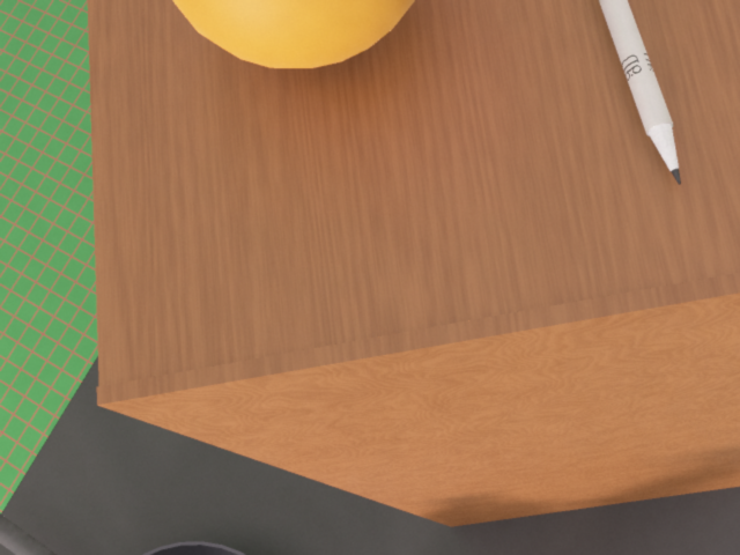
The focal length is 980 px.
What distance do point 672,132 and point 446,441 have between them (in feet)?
0.663

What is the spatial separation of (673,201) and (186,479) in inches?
31.97

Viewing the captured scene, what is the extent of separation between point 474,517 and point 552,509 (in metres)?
0.073

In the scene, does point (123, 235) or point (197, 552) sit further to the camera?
point (197, 552)

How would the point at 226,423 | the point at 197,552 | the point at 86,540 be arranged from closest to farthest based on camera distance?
the point at 226,423 → the point at 197,552 → the point at 86,540

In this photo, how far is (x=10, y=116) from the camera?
224.5cm

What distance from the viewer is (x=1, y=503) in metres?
1.967

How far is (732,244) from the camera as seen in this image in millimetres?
256

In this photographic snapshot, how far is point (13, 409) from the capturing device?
202.3 cm

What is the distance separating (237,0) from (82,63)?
2.133m

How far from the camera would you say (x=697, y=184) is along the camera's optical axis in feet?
0.863

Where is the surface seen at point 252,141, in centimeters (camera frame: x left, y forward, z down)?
(3.6, 29.9, -4.2)

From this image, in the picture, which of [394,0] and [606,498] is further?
[606,498]

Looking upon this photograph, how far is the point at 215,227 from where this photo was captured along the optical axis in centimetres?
29.3

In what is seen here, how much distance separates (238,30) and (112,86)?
0.254 feet

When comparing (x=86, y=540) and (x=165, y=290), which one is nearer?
(x=165, y=290)

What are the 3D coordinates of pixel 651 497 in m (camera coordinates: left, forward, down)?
(-0.253, 0.877, 0.198)

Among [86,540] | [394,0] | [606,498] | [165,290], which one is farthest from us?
[86,540]

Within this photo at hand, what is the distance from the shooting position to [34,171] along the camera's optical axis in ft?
7.170

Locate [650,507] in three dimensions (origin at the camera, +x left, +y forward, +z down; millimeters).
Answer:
(-255, 886, 208)

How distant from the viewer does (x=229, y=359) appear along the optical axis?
0.279 m

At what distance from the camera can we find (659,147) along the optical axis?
26.3cm

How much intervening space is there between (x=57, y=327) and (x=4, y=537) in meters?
1.156
